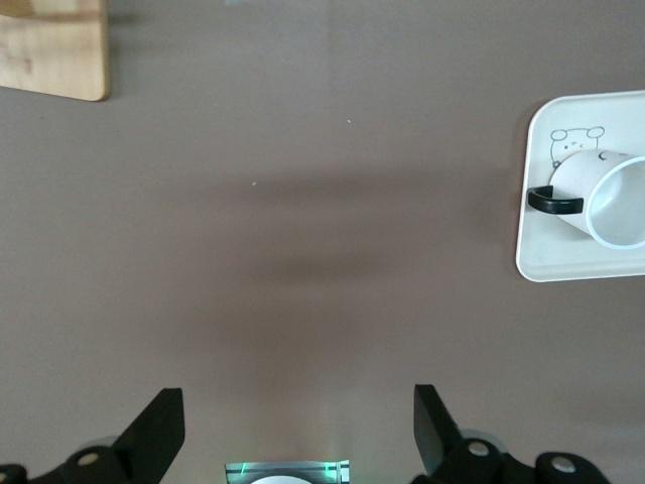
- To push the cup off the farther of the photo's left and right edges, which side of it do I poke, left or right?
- right
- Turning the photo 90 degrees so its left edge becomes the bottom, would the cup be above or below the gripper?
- above
